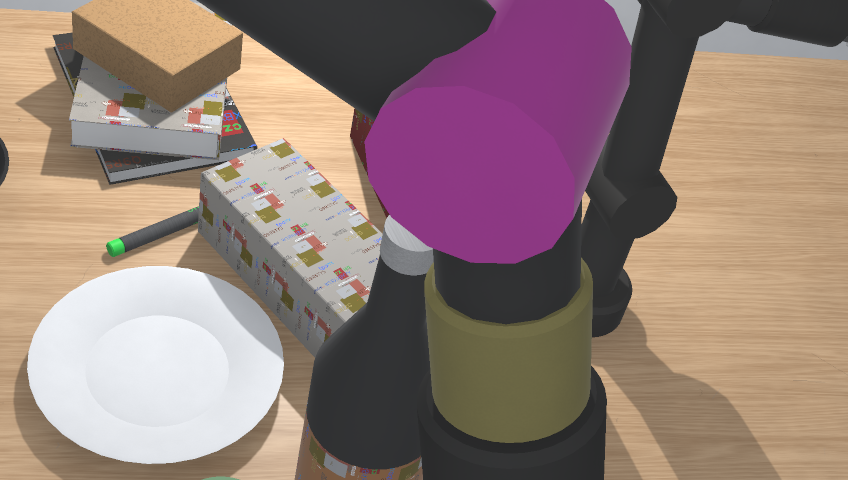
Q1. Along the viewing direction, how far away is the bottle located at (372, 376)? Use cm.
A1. It's 65.5 cm away.

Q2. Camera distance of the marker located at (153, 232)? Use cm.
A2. 97.7 cm, roughly.

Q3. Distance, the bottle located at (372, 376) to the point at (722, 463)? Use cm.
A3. Best guess: 37.7 cm.

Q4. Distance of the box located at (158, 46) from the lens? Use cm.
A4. 102.1 cm.

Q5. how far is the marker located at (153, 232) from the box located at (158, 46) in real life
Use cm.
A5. Just about 15.7 cm.

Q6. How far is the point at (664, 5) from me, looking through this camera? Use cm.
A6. 75.7 cm or so.

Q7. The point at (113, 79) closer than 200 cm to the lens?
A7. yes

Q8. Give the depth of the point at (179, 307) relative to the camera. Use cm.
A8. It's roughly 93.4 cm from the lens.

